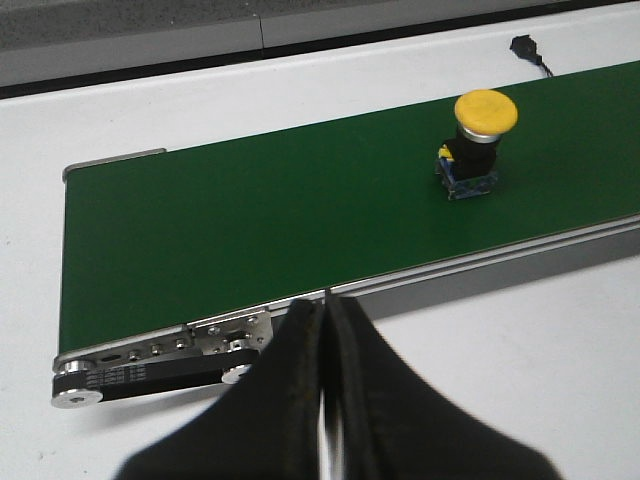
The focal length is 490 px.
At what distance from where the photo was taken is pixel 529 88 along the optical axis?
426 millimetres

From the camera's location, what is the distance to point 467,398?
345 millimetres

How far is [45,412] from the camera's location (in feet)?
1.13

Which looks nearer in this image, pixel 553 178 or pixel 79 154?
pixel 553 178

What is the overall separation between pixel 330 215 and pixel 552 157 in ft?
0.58

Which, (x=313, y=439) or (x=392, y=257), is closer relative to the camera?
(x=313, y=439)

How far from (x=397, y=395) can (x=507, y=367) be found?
1.044ft

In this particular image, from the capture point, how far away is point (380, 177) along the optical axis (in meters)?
0.37

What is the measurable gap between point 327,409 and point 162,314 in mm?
222

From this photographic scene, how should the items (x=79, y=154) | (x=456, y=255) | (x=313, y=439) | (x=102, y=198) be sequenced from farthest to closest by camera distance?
(x=79, y=154) > (x=102, y=198) > (x=456, y=255) > (x=313, y=439)

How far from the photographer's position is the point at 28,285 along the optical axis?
0.40 metres

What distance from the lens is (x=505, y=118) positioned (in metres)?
0.31

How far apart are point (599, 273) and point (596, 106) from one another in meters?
0.14

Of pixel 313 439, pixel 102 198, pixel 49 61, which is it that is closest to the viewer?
pixel 313 439

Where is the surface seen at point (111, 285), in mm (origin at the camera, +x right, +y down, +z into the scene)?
(-137, 44, 323)

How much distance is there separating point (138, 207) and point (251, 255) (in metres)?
0.10

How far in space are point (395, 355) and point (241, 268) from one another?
25.1cm

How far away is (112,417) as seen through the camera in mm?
342

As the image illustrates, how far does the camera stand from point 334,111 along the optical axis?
0.51 meters

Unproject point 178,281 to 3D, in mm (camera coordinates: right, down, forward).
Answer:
(-94, 42, 325)

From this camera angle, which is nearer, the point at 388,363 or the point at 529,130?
the point at 388,363

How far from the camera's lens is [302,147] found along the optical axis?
1.290 feet

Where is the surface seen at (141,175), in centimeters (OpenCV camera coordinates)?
(-13.8, -3.3, 37.8)
